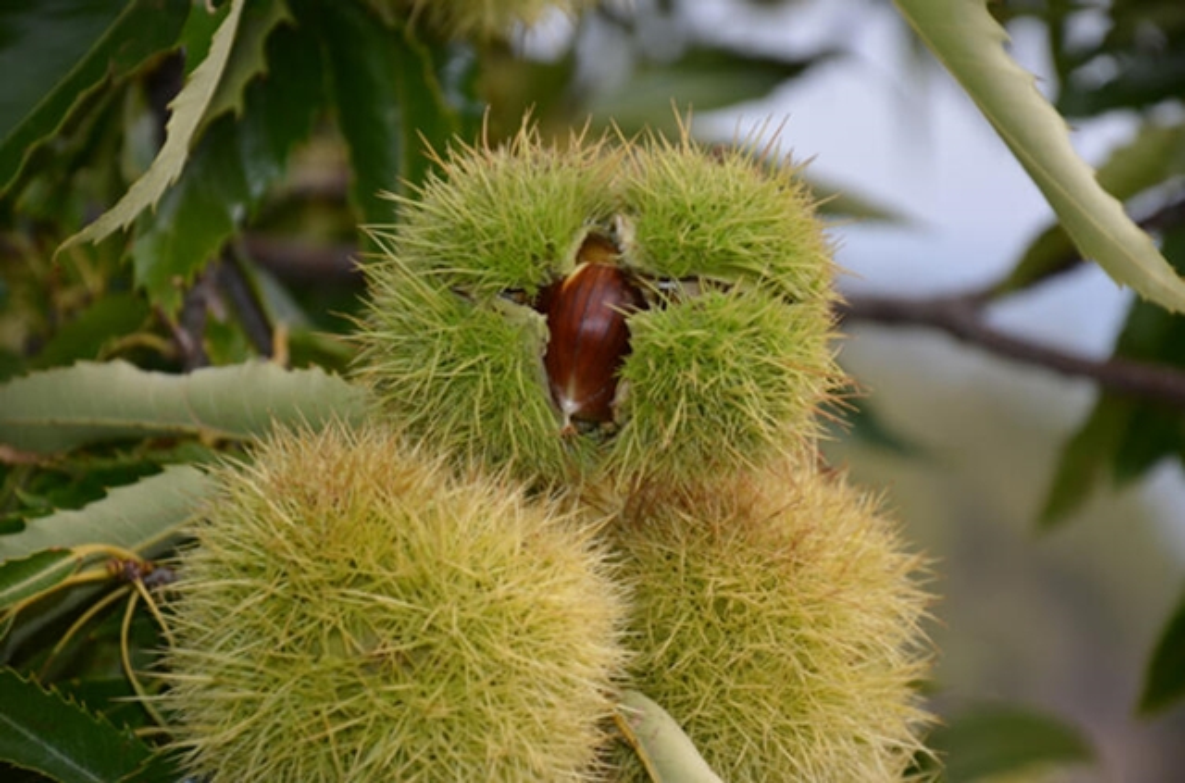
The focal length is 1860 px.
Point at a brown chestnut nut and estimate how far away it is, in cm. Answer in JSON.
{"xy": [587, 334], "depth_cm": 27.0}
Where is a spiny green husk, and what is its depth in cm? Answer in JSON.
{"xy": [684, 343], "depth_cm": 26.7}
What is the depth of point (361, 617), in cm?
24.7
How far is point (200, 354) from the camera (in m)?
0.358
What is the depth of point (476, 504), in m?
0.257
